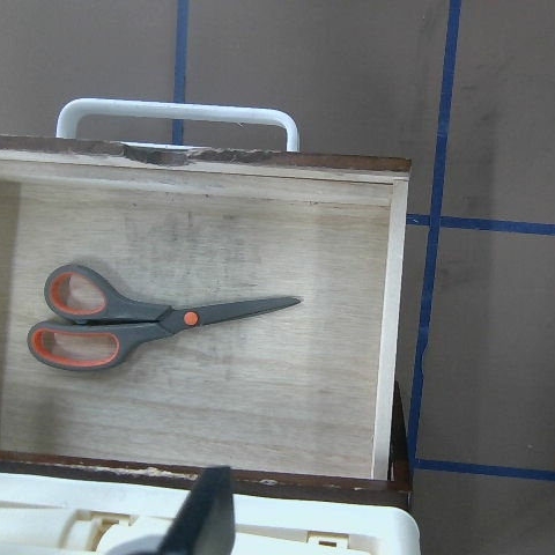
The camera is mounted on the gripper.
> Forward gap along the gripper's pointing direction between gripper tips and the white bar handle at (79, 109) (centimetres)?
22.3
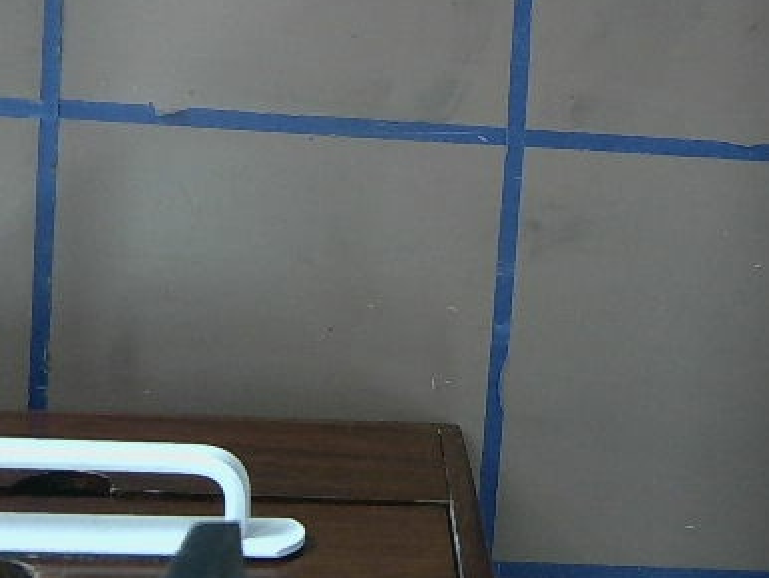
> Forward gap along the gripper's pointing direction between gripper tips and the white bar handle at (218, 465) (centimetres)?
18.5
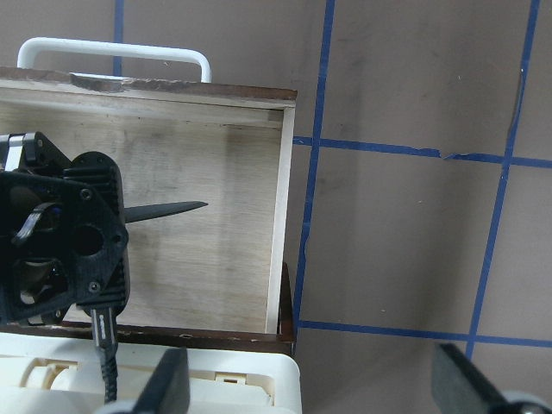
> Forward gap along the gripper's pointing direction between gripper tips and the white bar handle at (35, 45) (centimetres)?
20.2
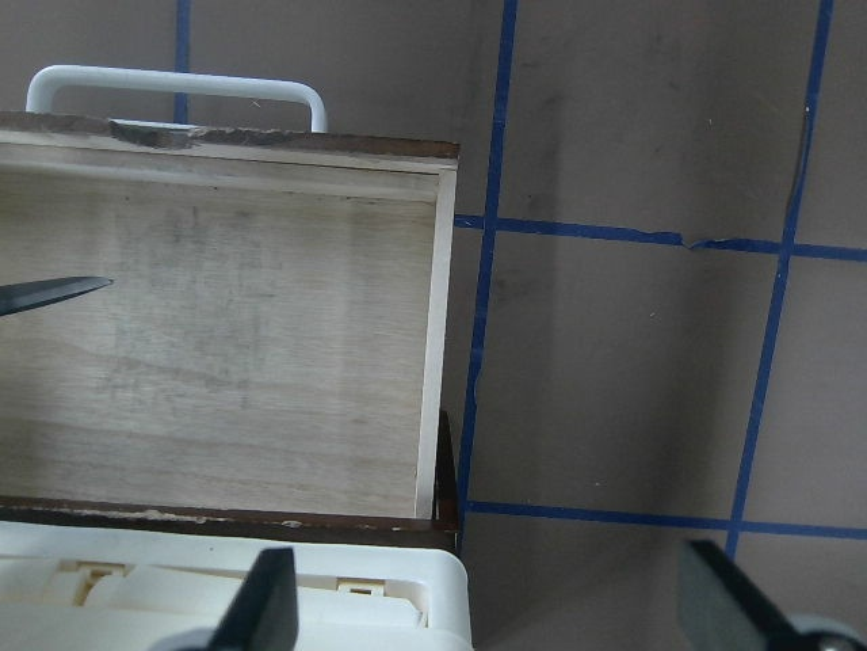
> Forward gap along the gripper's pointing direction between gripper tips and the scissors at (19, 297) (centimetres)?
12.9
